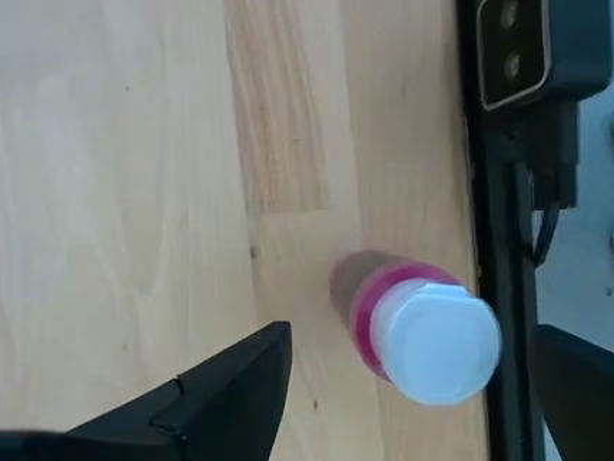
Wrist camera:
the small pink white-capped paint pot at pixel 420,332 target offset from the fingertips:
Right: 0.2 cm; up: 0.6 cm; back: 0.6 cm
